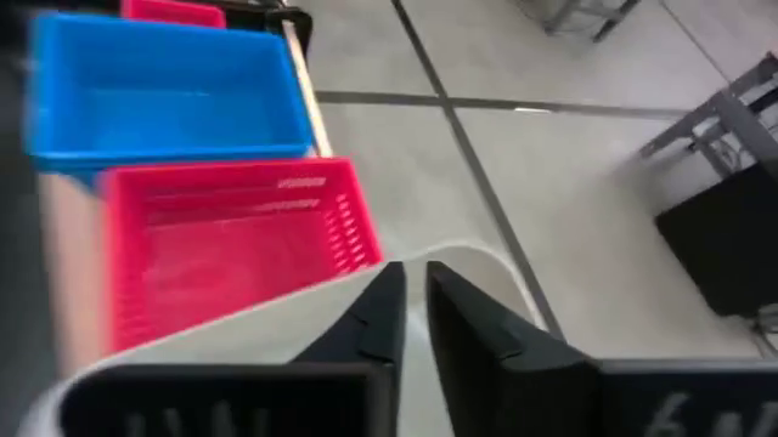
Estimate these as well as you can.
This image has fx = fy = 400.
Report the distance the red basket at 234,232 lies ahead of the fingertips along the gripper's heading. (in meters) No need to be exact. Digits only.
0.19
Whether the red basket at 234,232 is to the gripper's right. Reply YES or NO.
NO
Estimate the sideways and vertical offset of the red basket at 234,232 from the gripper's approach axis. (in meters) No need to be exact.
left: 0.13 and down: 0.07
